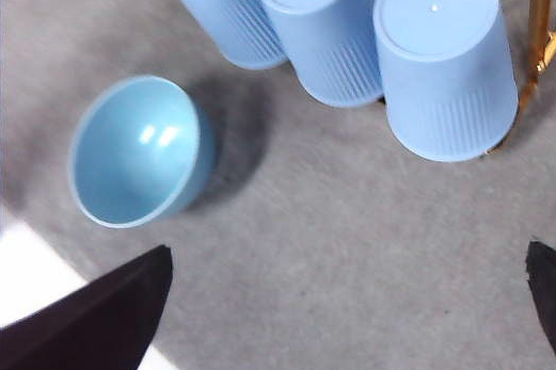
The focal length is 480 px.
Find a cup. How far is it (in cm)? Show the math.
Location: (439, 18)
Edge pixels: (380, 69), (508, 48)
Span in pixels = sqrt((508 - 380)^2 + (69 - 48)^2) = 130 px
Physical span: about 6.1 cm
Distance = focal length * physical span / span in pixels = 480 * 6.1 / 130 = 22.5 cm
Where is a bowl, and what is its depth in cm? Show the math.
Location: (142, 150)
Edge pixels: (68, 173), (209, 126)
Span in pixels = sqrt((209 - 68)^2 + (173 - 126)^2) = 149 px
Physical span: about 12.0 cm
Distance = focal length * physical span / span in pixels = 480 * 12.0 / 149 = 38.7 cm
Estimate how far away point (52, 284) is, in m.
0.435
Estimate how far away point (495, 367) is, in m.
0.299
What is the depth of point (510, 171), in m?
0.324
